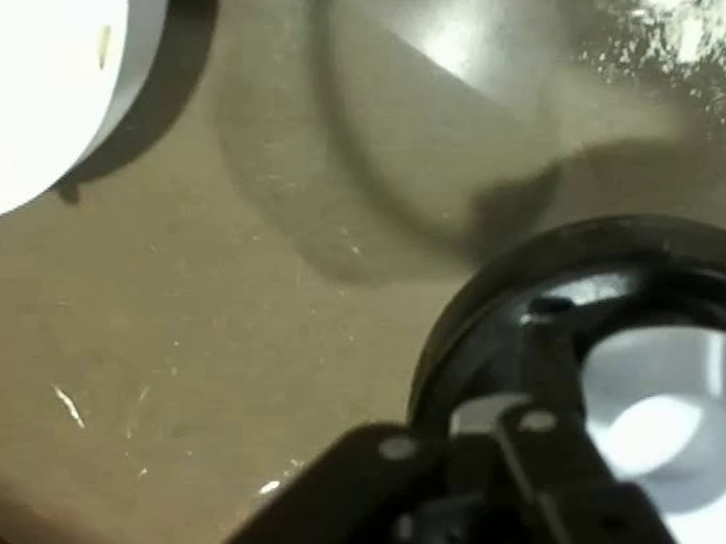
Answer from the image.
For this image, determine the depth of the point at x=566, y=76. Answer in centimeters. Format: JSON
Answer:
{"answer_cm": 30.2}
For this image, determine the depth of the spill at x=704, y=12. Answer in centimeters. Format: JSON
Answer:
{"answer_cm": 28.2}
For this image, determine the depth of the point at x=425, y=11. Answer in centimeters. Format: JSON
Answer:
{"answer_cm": 30.6}
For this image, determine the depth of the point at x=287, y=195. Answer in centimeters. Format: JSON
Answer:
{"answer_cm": 34.6}
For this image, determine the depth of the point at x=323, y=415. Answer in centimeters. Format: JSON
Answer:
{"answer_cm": 38.1}
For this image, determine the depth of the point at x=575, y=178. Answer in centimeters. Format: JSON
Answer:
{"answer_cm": 31.5}
